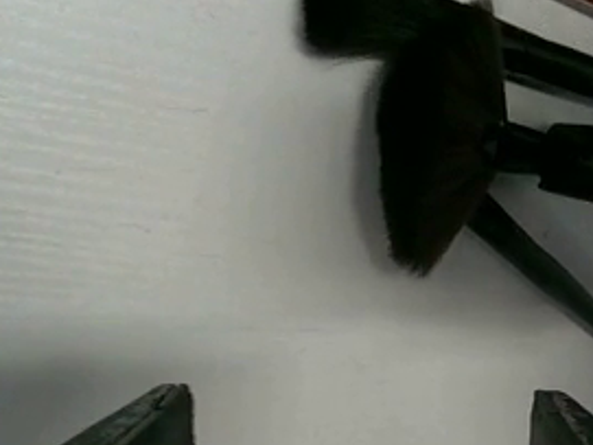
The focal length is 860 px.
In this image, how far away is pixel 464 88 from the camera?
0.26 meters

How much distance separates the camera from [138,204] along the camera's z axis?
23.7cm

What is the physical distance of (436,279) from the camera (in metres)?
0.29

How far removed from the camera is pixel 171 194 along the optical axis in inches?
9.49

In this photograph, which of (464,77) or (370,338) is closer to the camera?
(464,77)

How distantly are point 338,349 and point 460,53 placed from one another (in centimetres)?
10.1

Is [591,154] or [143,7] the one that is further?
[591,154]

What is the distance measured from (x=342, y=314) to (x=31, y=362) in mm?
96

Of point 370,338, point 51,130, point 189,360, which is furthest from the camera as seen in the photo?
point 370,338

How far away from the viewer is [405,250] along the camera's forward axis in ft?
0.89

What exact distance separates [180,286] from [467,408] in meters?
0.13

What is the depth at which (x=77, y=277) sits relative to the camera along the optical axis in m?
0.23

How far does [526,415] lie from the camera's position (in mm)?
333

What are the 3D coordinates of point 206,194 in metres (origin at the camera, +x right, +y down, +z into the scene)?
(-0.024, -0.007, 0.246)

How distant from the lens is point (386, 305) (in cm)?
28.6

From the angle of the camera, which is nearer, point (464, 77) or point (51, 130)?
point (51, 130)

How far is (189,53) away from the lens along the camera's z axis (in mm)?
235

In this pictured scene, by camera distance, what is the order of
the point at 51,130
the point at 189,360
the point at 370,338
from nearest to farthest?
1. the point at 51,130
2. the point at 189,360
3. the point at 370,338

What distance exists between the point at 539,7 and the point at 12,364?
198 mm

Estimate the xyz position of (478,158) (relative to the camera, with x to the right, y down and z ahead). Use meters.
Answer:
(0.056, -0.019, 0.262)

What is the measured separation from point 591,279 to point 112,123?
0.20m

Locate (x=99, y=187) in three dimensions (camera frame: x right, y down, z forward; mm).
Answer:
(-50, -9, 231)

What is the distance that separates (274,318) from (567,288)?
0.402ft
